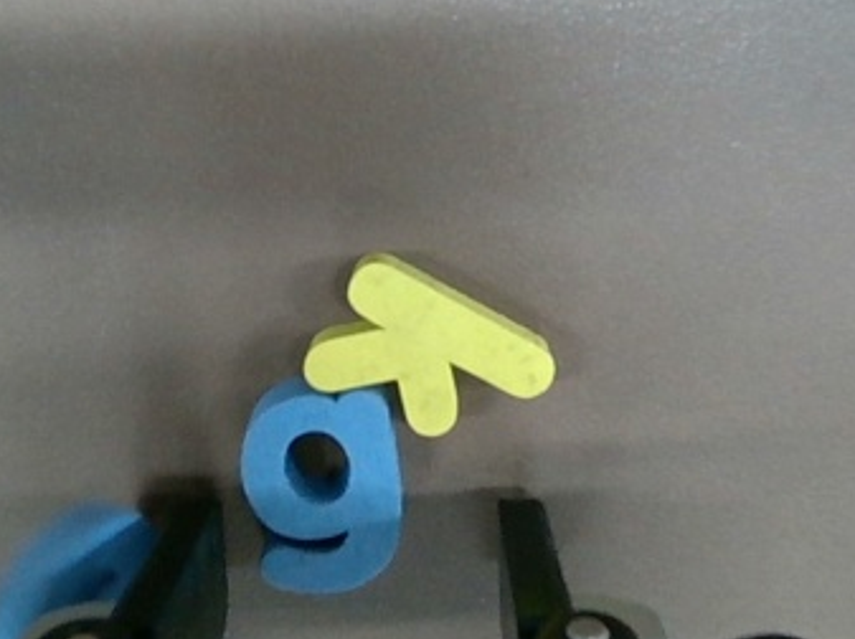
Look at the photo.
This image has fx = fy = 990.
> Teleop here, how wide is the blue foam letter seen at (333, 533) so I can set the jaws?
around 2.3 cm
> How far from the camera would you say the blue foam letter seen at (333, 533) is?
around 14.7 cm
